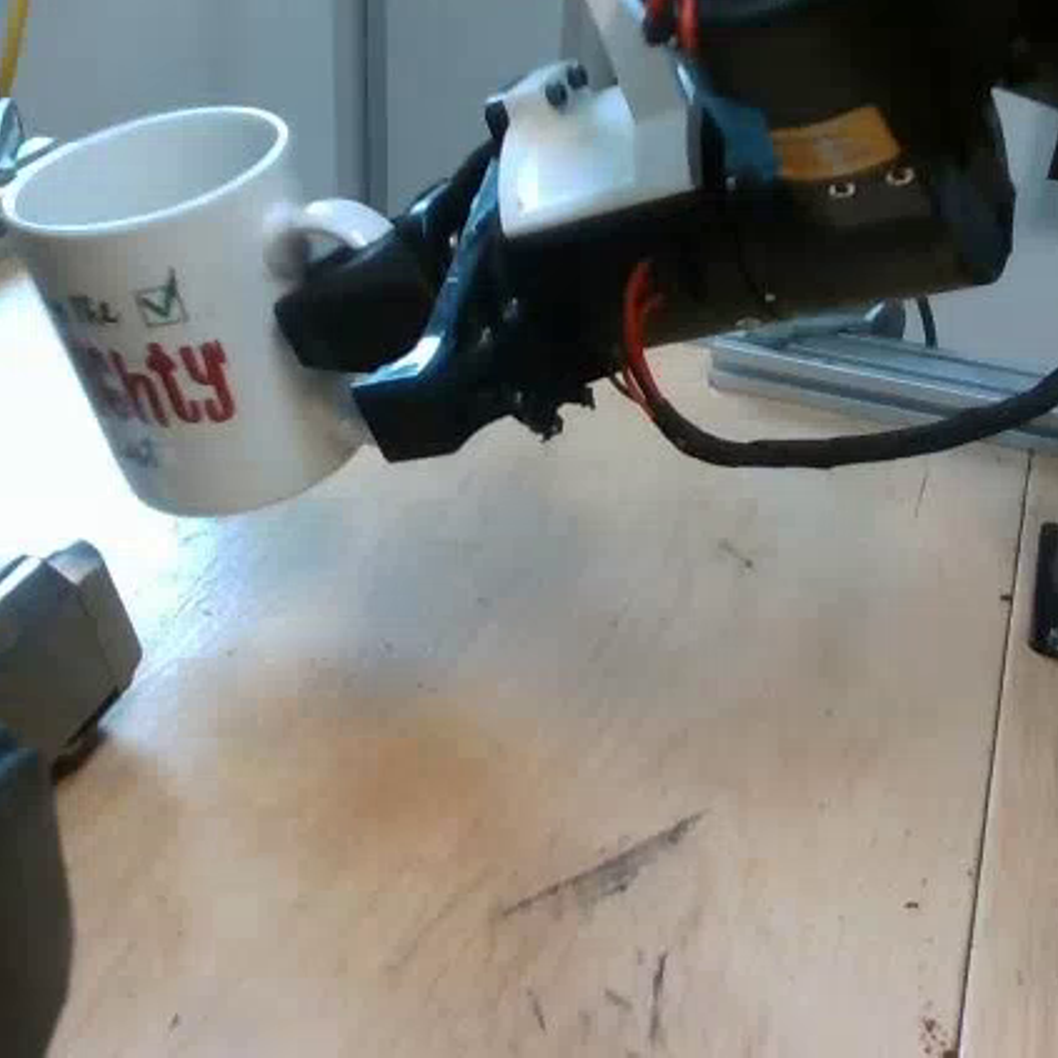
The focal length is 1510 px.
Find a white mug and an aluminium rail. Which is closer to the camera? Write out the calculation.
White mug: pixel (176, 308), depth ≈ 40.0 cm
Aluminium rail: pixel (864, 371), depth ≈ 63.4 cm
Depths: 40.0 < 63.4
Closer: white mug
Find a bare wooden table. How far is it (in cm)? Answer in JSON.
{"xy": [564, 709], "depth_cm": 46.0}
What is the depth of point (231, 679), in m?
0.460
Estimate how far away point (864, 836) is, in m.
0.423
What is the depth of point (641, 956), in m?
0.382
